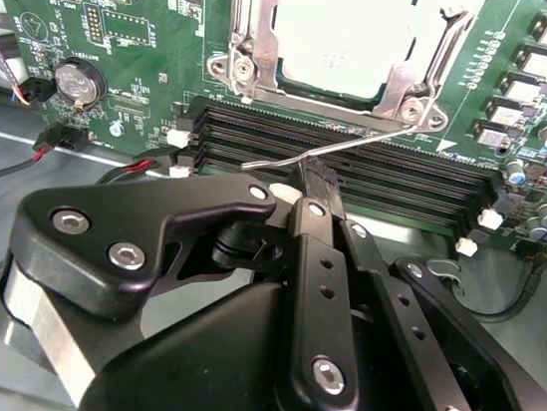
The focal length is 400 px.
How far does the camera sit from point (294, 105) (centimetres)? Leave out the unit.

16.9

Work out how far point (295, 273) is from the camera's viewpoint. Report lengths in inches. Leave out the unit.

3.6

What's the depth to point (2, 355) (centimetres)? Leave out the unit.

13.7

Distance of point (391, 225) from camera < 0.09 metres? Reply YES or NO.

NO

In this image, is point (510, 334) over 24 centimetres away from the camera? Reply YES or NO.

NO

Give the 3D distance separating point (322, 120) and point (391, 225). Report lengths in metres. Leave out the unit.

0.074

